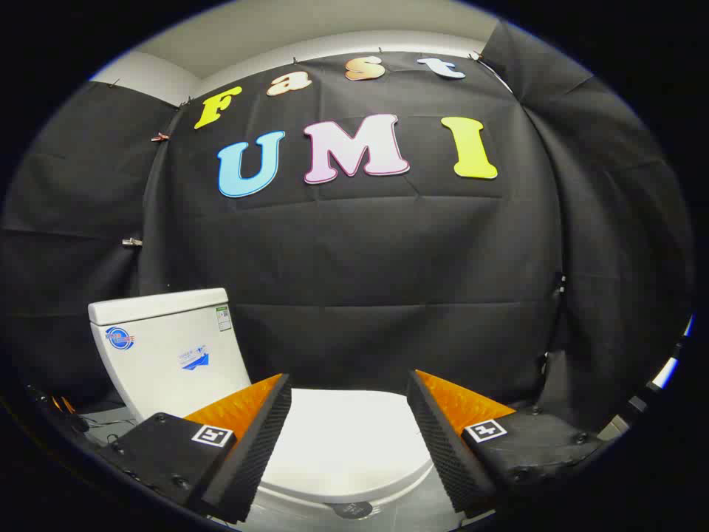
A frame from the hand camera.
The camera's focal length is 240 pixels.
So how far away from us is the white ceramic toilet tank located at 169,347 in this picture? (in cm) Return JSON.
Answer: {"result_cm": 35.6}
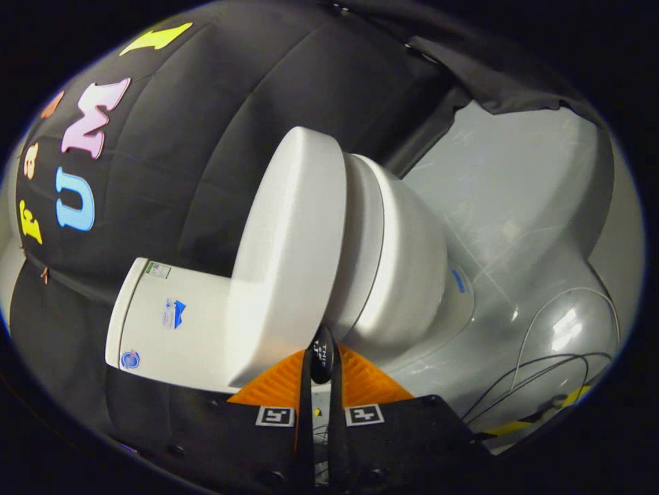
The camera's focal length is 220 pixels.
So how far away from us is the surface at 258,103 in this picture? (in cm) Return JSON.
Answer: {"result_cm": 50.2}
